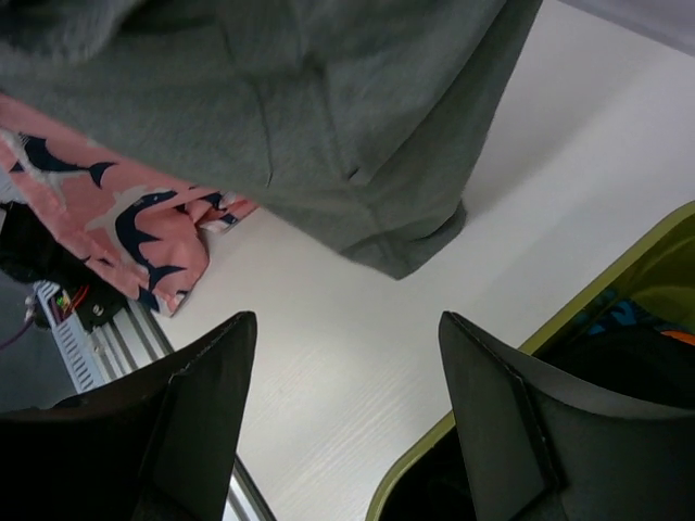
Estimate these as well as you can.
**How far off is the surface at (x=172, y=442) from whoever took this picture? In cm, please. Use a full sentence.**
From where the picture was taken, the surface at (x=172, y=442) is about 8.0 cm away.

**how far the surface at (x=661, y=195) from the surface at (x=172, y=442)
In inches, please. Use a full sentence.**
The direct distance between the surface at (x=661, y=195) and the surface at (x=172, y=442) works out to 21.0 in.

